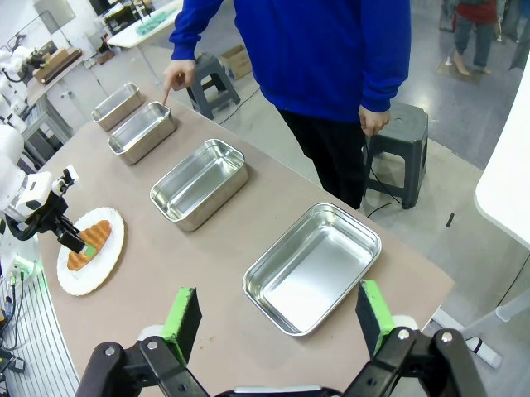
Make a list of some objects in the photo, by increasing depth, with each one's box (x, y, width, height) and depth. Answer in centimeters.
- white table: [39, 98, 414, 297]; 41.5 cm
- white table: [434, 58, 96, 310]; 42.4 cm
- silver metal tray: [243, 203, 138, 133]; 45.6 cm
- white plate: [57, 208, 68, 88]; 54.6 cm
- brown croissant: [67, 220, 45, 51]; 58.7 cm
- silver metal tray: [150, 139, 98, 93]; 61.6 cm
- silver metal tray: [108, 102, 68, 63]; 79.7 cm
- silver metal tray: [92, 83, 51, 49]; 85.4 cm
- gray plastic stool: [365, 103, 63, 106]; 114.4 cm
- white table: [108, 0, 75, 87]; 149.7 cm
- gray plastic stool: [22, 96, 51, 70]; 176.4 cm
- cardboard box: [33, 49, 37, 33]; 176.4 cm
- white table: [26, 55, 60, 60]; 183.3 cm
- gray plastic stool: [187, 54, 53, 65]; 197.2 cm
- cardboard box: [219, 45, 33, 34]; 234.7 cm

